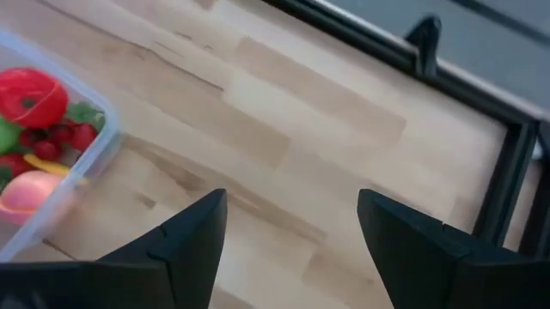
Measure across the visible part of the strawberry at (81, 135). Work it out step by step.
Real size: about 2.9 cm
Endpoints: (72, 147), (91, 124)
Size in the image = sqrt((91 - 72)^2 + (147 - 124)^2) = 30 px
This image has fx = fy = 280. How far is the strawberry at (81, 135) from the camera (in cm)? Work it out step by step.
Distance from the camera = focal length * real size / size in the image = 280 * 2.9 / 30 = 27.1 cm
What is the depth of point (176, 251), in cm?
6.1
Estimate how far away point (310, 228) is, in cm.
30.4
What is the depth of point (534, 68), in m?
1.418
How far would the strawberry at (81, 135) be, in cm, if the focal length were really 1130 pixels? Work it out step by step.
Distance from the camera = focal length * real size / size in the image = 1130 * 2.9 / 30 = 109.2 cm
